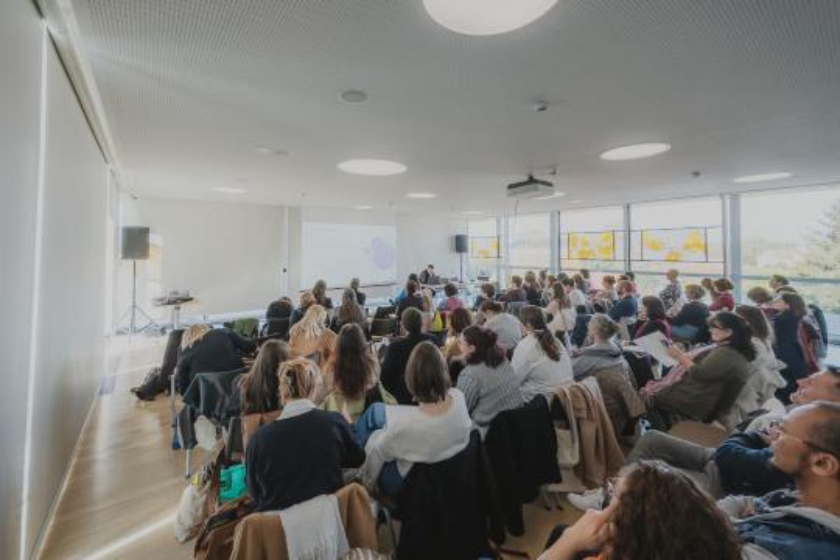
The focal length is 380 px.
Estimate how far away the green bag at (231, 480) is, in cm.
189.1
